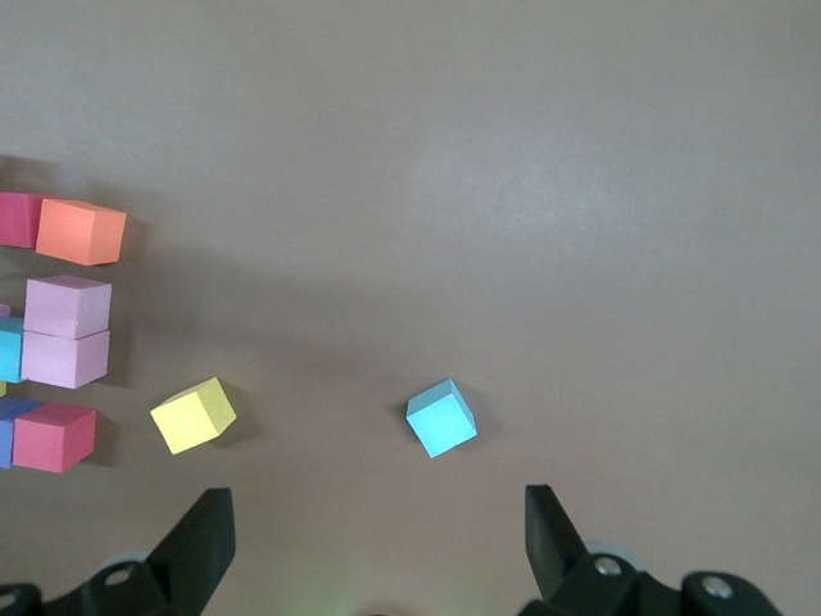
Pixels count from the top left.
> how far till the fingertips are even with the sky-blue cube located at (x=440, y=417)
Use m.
0.397 m.
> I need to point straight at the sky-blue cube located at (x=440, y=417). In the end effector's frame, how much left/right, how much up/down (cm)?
Right: 4.6 cm / down: 11.1 cm.
